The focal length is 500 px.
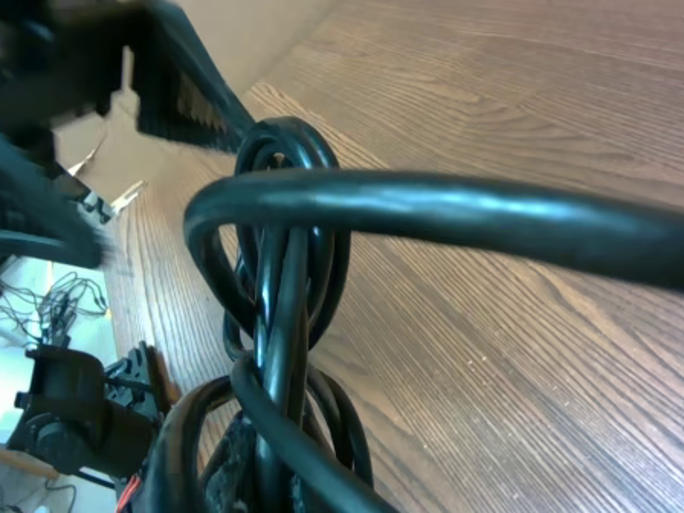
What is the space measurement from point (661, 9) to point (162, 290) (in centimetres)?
65.2

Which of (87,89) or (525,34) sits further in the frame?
(525,34)

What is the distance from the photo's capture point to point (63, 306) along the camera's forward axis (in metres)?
2.704

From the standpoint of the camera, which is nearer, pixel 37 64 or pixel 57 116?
pixel 37 64

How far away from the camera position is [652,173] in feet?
1.371

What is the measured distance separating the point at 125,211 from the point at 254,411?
2.963 ft

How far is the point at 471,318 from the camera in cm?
42.1

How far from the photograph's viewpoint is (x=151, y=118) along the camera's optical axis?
244 millimetres

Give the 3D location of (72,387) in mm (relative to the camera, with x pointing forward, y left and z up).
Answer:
(392, 225, -109)

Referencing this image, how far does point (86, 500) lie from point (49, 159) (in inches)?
77.51

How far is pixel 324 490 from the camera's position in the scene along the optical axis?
0.211ft

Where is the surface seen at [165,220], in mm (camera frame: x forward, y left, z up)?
(791, 291, 59)

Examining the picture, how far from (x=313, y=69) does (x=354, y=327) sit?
51.8 cm

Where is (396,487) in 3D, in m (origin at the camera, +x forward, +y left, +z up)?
(0.370, -0.039, -0.170)

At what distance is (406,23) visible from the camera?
0.756m

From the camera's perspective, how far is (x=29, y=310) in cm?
290.4

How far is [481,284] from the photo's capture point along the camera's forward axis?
1.425 feet

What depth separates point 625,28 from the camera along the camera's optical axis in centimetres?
52.5

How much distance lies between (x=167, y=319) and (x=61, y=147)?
1.387 ft

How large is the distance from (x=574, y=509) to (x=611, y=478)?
0.093ft

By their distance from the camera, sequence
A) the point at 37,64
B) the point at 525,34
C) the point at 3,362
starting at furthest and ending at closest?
1. the point at 525,34
2. the point at 3,362
3. the point at 37,64

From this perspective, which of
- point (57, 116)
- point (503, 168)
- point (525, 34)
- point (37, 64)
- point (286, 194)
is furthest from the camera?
point (525, 34)

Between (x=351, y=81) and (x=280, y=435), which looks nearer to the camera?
(x=280, y=435)
